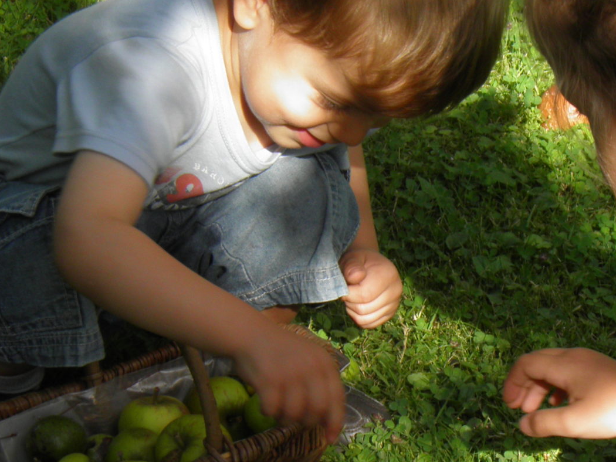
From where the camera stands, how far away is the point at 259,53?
2.43 meters

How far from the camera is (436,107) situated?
7.95ft

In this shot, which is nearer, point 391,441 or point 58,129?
point 58,129

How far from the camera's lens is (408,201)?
3.52 metres

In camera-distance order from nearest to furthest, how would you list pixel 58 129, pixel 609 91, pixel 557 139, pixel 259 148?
pixel 609 91 → pixel 58 129 → pixel 259 148 → pixel 557 139

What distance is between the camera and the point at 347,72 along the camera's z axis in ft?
7.50

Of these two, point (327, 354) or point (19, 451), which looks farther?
point (19, 451)

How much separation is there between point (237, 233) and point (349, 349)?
502mm

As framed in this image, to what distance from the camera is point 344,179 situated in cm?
294

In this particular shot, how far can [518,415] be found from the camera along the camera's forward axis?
113 inches

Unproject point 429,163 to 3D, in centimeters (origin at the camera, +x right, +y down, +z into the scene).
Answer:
(37, -20, 363)

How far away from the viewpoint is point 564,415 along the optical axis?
2.23m

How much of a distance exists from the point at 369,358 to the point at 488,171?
2.77 feet

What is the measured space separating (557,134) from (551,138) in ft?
0.09

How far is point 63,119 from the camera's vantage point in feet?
7.48

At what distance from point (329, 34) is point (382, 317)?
774mm

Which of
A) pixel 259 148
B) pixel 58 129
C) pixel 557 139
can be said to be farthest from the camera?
pixel 557 139

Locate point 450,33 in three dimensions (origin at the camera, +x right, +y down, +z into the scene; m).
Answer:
(0.27, -0.37, 2.27)

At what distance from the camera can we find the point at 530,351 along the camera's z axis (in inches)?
113

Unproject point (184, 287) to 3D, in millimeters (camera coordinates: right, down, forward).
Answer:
(-203, 96, 2018)

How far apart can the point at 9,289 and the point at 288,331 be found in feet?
2.59

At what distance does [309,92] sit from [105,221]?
50 centimetres

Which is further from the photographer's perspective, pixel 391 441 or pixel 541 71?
pixel 541 71
